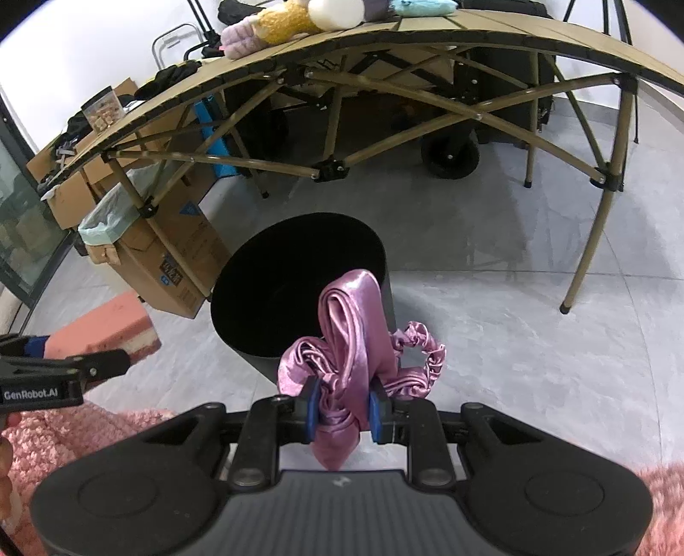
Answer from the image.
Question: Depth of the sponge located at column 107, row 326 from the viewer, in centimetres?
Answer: Around 19 centimetres.

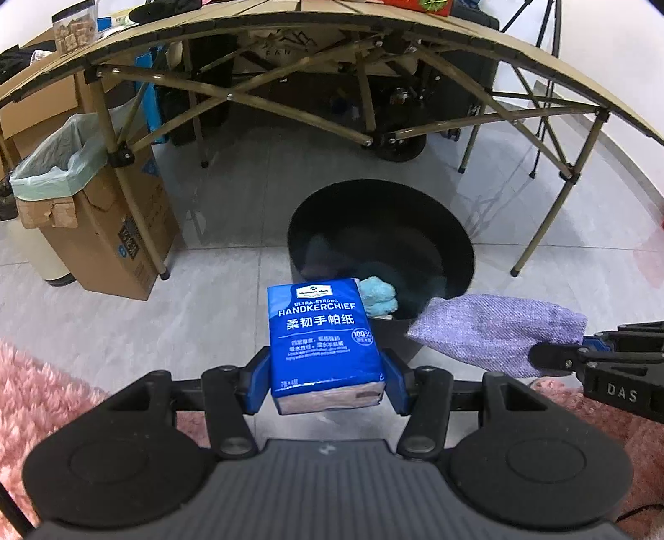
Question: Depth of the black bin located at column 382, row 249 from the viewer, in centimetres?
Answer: Around 51 centimetres.

